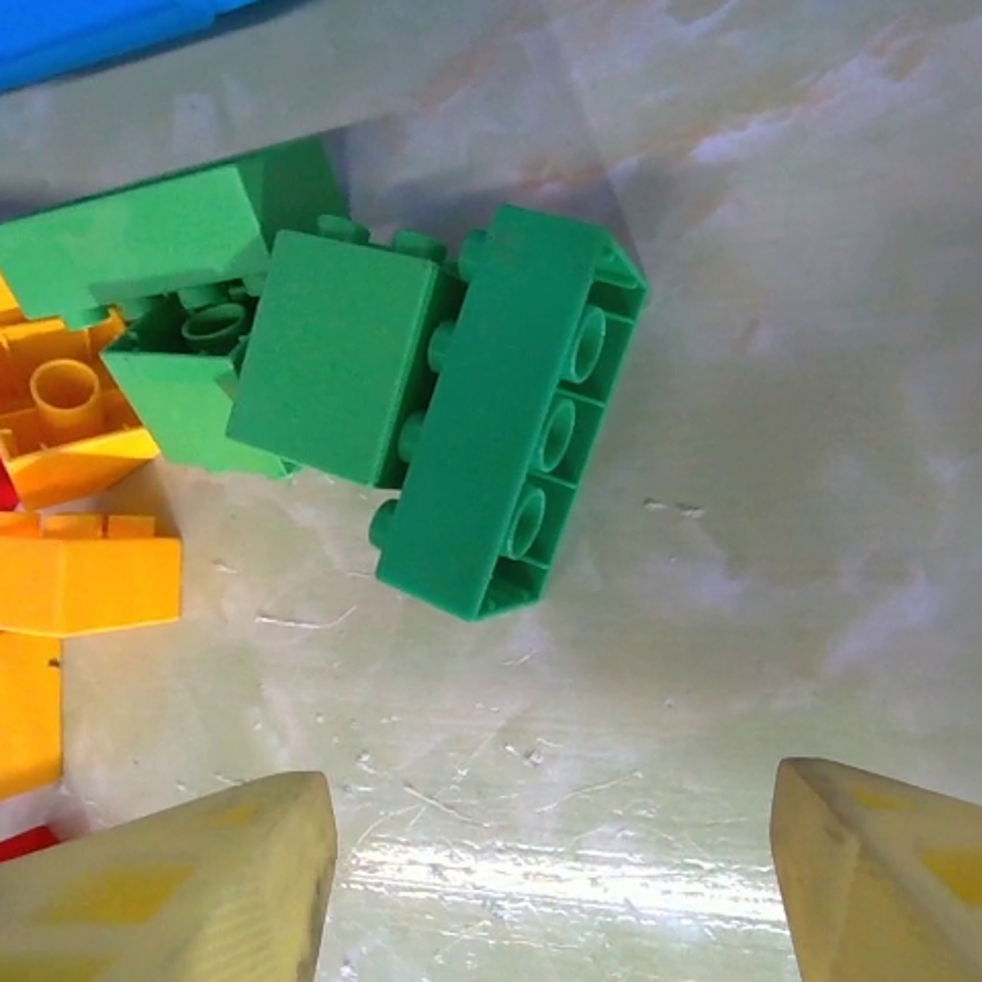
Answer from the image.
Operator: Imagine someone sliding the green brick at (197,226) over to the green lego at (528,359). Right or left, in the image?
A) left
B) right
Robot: B
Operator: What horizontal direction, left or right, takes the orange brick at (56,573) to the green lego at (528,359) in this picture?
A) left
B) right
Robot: B
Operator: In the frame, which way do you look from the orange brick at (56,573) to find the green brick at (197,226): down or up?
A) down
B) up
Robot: B
